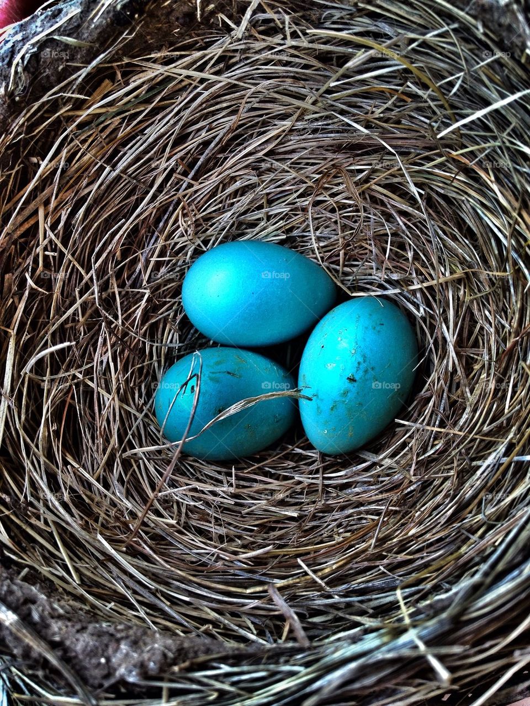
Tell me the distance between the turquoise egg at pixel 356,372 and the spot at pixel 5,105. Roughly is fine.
8 cm
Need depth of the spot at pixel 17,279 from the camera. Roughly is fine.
15 cm
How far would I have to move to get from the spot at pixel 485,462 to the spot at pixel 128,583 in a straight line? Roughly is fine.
6 cm
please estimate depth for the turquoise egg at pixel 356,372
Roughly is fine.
14 cm
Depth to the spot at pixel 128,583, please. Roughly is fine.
14 cm
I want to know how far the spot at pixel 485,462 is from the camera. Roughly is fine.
13 cm
